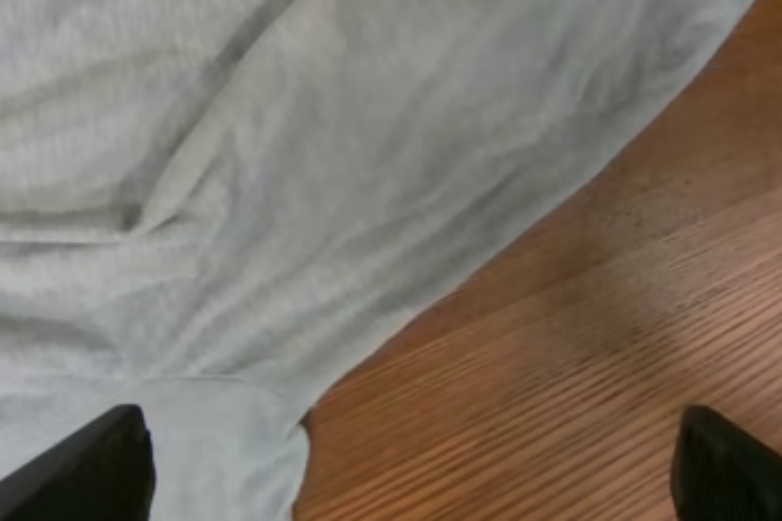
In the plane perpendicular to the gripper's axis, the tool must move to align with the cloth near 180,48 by 7.9 cm left and 0.6 cm up.
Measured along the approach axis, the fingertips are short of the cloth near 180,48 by 16.7 cm.
